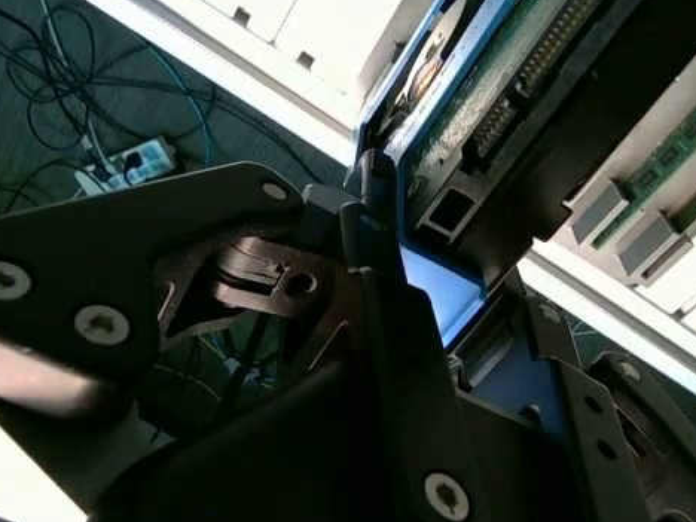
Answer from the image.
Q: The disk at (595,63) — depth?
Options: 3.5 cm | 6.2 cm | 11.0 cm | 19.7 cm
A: 11.0 cm
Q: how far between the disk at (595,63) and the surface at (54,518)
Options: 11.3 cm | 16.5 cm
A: 11.3 cm
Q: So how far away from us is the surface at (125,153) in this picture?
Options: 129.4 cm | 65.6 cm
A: 129.4 cm
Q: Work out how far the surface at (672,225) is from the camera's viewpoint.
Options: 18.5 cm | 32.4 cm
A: 32.4 cm
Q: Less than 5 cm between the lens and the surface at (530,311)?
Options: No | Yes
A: No
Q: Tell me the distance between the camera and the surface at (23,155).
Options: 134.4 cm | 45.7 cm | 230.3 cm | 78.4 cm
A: 134.4 cm
